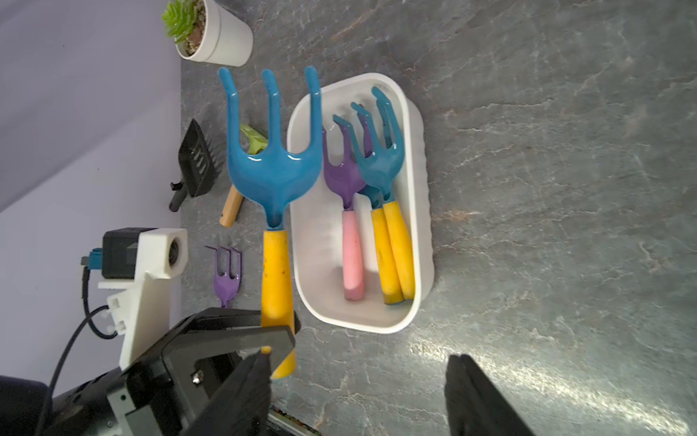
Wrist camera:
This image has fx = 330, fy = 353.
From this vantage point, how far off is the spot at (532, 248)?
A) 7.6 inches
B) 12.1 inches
B
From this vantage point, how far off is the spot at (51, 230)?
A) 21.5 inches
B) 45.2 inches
A
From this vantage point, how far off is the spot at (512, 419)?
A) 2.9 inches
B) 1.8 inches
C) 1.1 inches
A
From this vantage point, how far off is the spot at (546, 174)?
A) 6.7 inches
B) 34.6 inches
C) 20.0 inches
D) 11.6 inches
D
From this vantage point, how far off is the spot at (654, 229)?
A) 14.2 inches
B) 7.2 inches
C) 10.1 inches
C
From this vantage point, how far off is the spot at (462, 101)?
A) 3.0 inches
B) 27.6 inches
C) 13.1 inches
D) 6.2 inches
C
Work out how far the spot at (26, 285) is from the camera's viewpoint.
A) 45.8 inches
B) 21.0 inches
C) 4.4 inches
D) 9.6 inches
B
